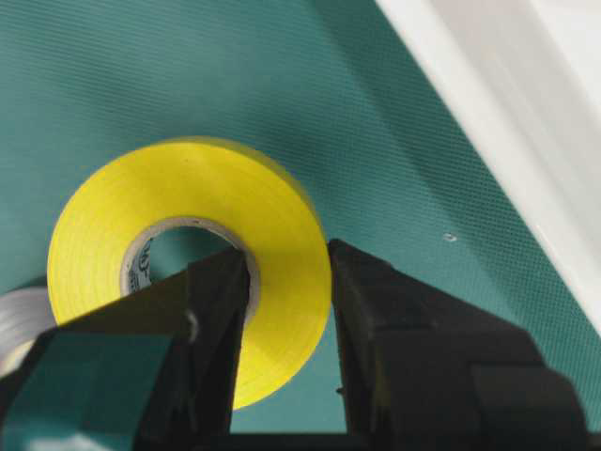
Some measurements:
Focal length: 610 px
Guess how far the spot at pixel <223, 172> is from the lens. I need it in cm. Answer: 14 cm
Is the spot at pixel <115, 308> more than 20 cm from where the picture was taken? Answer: no
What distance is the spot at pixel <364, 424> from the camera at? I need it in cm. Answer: 11 cm
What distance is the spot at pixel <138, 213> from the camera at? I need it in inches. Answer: 6 in
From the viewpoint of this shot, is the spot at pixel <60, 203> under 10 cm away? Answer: no
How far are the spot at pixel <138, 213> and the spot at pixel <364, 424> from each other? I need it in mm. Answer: 73 mm
